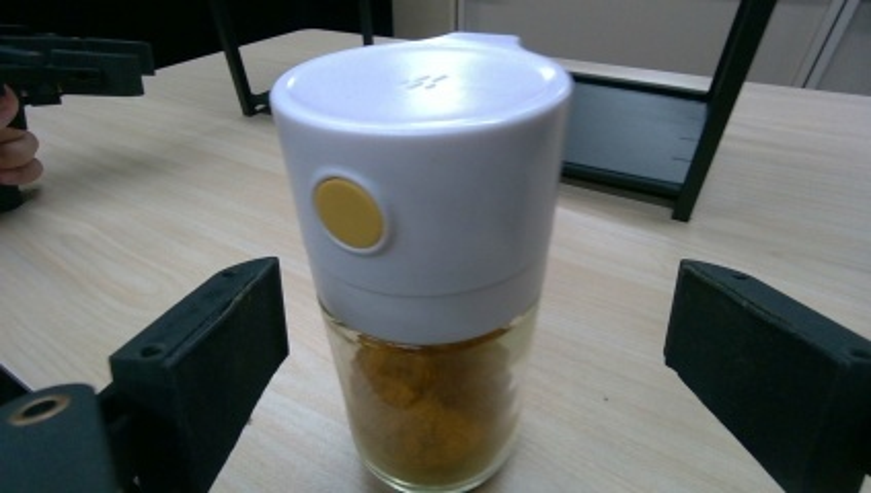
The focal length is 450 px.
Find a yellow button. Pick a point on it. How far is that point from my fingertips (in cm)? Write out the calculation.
Where the fingertips would meet: pixel (470, 272), depth ≈ 11.2 cm
Yellow button: pixel (346, 206), depth ≈ 8.9 cm
Ahead = object depth - fingertip depth = 8.9 - 11.2 = -2.3 cm
Right of the fingertips ≈ -2.6 cm
Down from the fingertips ≈ -1.5 cm
Distance = √(ahead² + right² + down²) = √((-2.3)² + (-2.6)² + (-1.5)²) = 3.8 cm
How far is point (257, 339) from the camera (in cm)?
8.2
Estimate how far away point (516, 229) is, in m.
0.098
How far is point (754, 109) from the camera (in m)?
0.446
